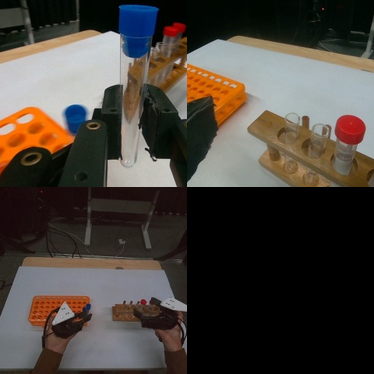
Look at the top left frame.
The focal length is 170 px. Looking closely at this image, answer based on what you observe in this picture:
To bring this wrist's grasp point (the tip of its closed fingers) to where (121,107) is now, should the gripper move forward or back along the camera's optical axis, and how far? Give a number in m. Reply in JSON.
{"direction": "back", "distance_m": 0.029}

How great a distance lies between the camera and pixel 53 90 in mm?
333

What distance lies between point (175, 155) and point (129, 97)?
1.29 inches

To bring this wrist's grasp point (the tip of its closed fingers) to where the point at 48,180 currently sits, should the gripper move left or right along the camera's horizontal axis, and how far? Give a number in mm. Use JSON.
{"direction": "left", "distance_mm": 40}

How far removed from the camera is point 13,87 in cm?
33.6

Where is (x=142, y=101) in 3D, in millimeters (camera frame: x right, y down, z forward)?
(25, 4, 81)

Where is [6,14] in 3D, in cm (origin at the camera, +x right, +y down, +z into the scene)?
(-75.1, -69.2, 158.6)

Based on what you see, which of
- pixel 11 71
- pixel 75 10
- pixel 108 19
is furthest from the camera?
pixel 75 10

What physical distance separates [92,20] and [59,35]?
0.86 m

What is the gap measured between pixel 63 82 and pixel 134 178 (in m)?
0.23

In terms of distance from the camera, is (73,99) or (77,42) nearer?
(73,99)

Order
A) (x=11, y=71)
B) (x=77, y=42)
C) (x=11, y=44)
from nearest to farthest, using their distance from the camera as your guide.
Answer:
(x=11, y=71), (x=77, y=42), (x=11, y=44)

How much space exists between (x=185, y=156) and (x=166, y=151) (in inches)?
0.79

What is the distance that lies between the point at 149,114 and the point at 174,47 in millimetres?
247

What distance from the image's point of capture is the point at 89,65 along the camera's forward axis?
41.5cm

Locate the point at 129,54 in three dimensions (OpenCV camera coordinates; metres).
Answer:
(0.014, -0.015, 0.066)

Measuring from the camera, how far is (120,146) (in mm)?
84

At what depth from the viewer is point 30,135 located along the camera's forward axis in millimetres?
193

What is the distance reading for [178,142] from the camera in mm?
64

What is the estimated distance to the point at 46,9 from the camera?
219.2 cm

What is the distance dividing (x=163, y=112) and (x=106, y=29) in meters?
1.37

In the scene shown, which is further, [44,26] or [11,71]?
[44,26]

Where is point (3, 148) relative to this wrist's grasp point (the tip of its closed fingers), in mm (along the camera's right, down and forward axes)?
(-114, 47, 70)

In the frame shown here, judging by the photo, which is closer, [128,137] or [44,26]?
[128,137]

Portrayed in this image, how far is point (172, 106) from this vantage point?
0.07 metres

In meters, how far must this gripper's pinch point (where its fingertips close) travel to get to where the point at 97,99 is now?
0.21

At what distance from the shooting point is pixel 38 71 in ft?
1.26
